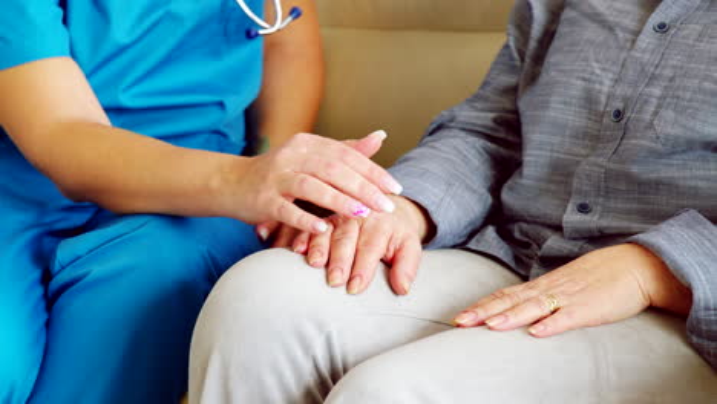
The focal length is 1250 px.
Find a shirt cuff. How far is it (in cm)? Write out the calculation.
Pixel: (428, 199)
Endpoints: (405, 164), (454, 244)
Apparent size = √((454 - 405)² + (244 - 164)²) = 94 px
True size ≈ 8.5 cm
Distance = focal length × true size / apparent size = 1250 × 8.5 / 94 = 113.0 cm
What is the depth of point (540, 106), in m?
1.154
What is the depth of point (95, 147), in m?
1.111
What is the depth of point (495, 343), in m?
0.946
